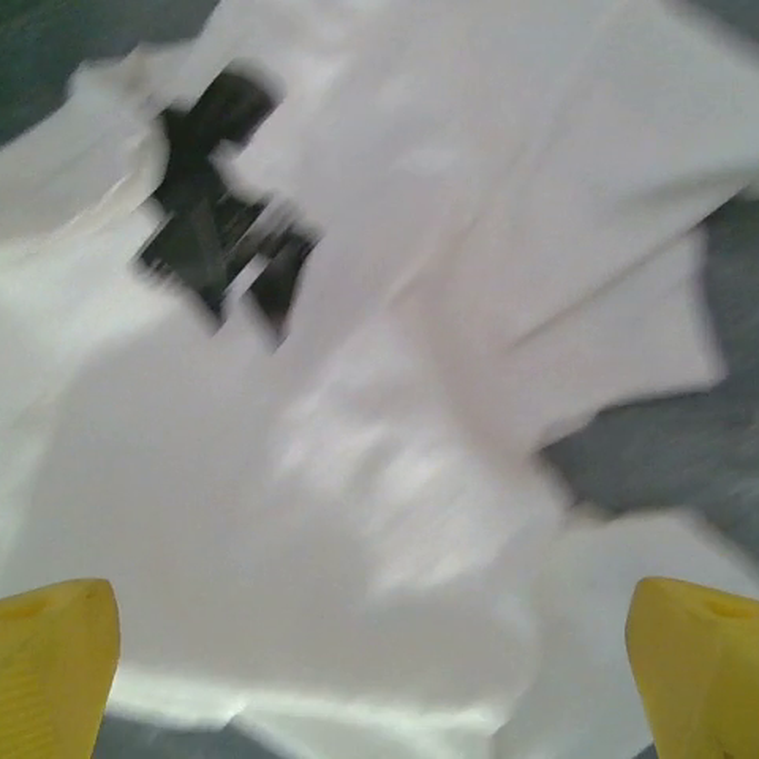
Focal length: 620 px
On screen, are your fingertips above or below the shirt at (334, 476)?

In the photo, the fingertips are below the shirt at (334, 476).

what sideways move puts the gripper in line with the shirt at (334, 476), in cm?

1.6 cm to the left to line up with the shirt at (334, 476).

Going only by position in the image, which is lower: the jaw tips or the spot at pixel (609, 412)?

In the image, the jaw tips appear lower than the spot at pixel (609, 412).

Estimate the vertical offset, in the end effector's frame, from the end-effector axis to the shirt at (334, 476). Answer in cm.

The TCP, moving up or down in the tool frame to center on the shirt at (334, 476), needs to go 8.1 cm down.

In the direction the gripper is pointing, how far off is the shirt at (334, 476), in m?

0.148 m more.

